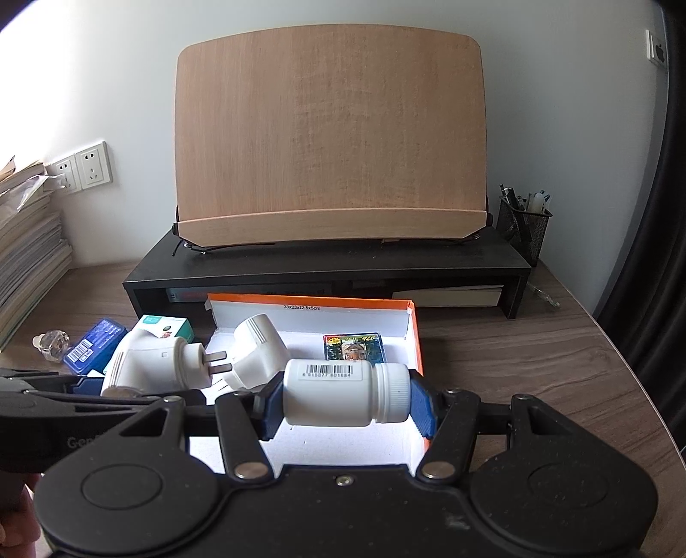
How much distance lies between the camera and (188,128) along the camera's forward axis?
1.052 feet

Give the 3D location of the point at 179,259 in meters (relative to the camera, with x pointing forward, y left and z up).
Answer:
(0.361, 0.207, 0.051)

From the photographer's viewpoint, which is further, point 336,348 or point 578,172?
point 578,172

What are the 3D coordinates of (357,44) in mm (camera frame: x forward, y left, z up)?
(290, -15, 302)

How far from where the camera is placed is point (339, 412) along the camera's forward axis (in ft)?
0.392

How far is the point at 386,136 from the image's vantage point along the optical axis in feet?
1.094

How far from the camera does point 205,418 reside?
0.083 metres

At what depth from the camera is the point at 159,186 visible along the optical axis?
0.465m

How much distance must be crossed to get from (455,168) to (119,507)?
405 millimetres

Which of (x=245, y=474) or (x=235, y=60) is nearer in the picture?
(x=245, y=474)

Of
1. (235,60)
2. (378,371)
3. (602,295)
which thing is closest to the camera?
(378,371)

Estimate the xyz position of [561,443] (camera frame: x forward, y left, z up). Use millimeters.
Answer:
(56, -50, -33)

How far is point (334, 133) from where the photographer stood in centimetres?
33.2

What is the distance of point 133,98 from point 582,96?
794mm

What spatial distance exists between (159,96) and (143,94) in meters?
0.035

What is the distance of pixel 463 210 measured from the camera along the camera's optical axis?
35.5 centimetres

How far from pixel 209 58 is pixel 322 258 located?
0.299 m

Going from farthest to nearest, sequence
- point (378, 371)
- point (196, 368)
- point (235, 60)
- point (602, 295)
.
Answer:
point (602, 295)
point (235, 60)
point (196, 368)
point (378, 371)

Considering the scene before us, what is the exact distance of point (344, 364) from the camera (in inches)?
5.11

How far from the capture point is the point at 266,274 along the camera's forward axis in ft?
1.073

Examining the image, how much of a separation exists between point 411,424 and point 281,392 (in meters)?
0.172

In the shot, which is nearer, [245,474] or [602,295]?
[245,474]

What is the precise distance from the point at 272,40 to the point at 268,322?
333mm
